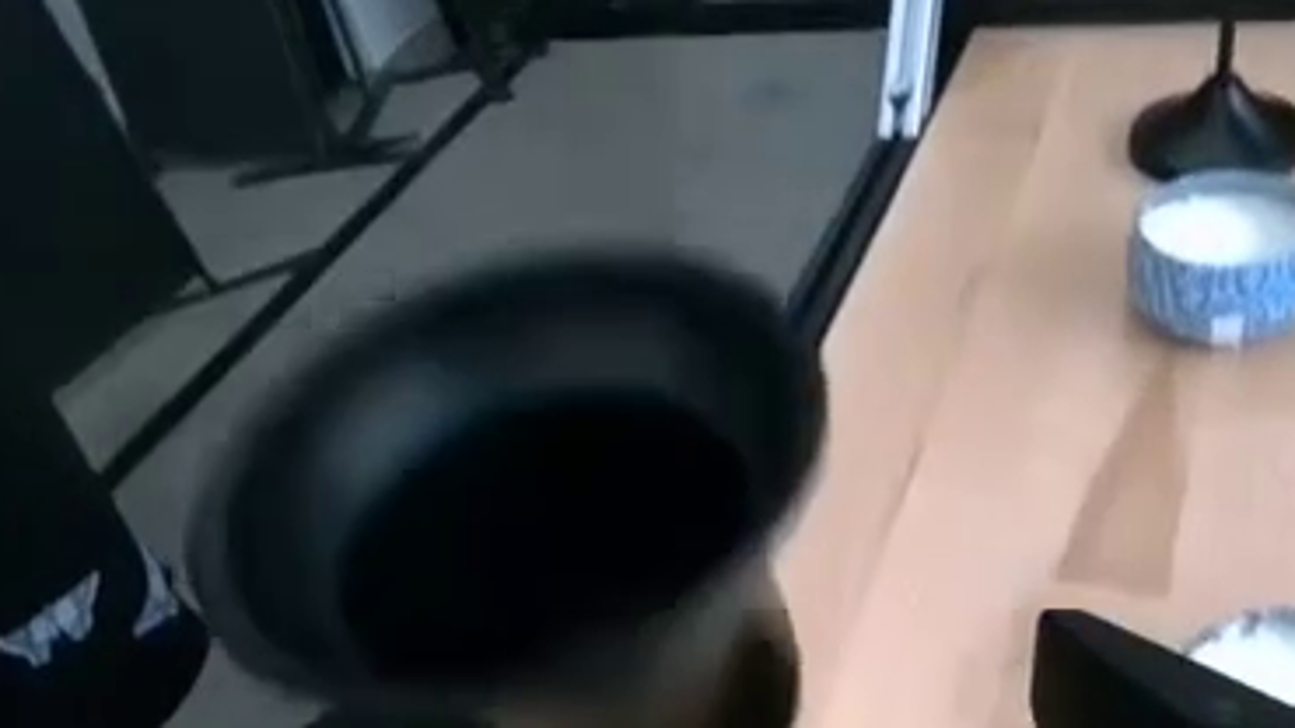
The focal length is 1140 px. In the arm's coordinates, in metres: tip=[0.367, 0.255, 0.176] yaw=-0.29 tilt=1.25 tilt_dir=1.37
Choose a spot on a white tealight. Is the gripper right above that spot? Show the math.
White tealight: at (1216, 229)
Spot straight below the gripper: below the image
Offset right in the image ≈ 0.133 m
Offset up in the image ≈ 0.268 m
Image right, in the arm's axes = (cos(yaw), sin(yaw)) = (cos(-0.29), sin(-0.29)) = (0.958, -0.286)
Image up, in the arm's axes = (-sin(yaw), cos(yaw)) = (0.286, 0.958)
Move = offset right × image right + offset up × image up = 0.133 × (0.958, -0.286) + 0.268 × (0.286, 0.958) = (0.204, 0.219) m
Target = tip + move = (0.367, 0.255) + (0.204, 0.219) = (0.571, 0.474) m
Length of the move = √(0.204² + 0.219²) = 0.299 m
Lined up (within 0.02 m)? 0.299 ≥ 0.02, so no
